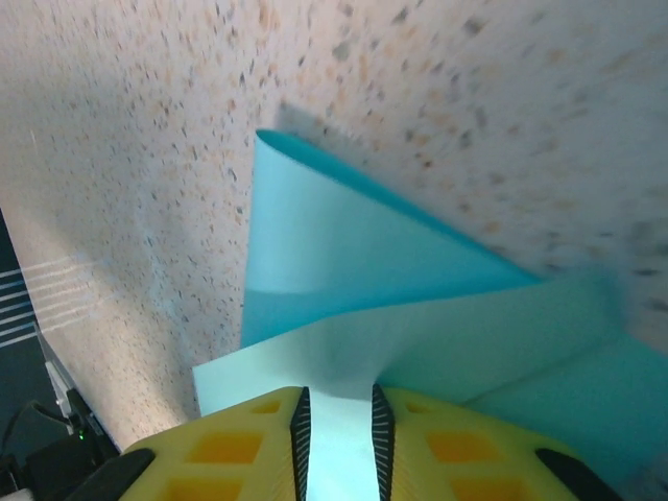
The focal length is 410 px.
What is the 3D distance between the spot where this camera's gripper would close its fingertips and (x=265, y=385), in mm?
45

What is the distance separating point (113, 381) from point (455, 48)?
0.36m

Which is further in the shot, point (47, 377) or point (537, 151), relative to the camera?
point (47, 377)

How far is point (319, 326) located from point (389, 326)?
0.074ft

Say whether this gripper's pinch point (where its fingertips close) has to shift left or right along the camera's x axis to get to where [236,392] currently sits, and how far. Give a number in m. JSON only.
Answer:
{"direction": "left", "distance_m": 0.037}

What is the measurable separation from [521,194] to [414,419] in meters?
0.04

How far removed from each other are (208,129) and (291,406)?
8.6 centimetres

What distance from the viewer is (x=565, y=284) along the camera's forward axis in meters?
0.06

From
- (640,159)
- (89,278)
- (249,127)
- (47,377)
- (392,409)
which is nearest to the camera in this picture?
(640,159)

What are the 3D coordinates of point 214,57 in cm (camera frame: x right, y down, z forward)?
(-3.3, -5.4, 11.1)

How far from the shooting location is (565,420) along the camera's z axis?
6.6 centimetres

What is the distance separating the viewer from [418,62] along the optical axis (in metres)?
0.07

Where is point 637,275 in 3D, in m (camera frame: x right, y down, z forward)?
(0.041, 0.003, 0.055)

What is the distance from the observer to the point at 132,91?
0.15 m

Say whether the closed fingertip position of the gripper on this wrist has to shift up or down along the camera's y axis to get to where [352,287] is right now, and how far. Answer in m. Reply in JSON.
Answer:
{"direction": "up", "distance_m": 0.027}

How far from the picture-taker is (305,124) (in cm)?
9.3

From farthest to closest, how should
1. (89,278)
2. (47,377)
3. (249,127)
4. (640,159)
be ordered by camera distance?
(47,377), (89,278), (249,127), (640,159)

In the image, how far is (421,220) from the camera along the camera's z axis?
7.6 centimetres

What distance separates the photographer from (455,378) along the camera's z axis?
0.08 m

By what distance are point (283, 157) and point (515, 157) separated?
5.2cm

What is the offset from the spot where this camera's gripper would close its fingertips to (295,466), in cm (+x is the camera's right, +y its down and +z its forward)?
(-0.9, 0.7, -1.3)

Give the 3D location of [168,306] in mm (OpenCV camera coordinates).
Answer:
(-78, 24, 190)

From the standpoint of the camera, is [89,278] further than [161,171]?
Yes

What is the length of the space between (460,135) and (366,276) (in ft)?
0.11

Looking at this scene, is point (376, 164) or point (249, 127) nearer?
point (376, 164)

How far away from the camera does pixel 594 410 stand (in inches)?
2.45

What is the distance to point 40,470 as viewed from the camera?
40.9 centimetres
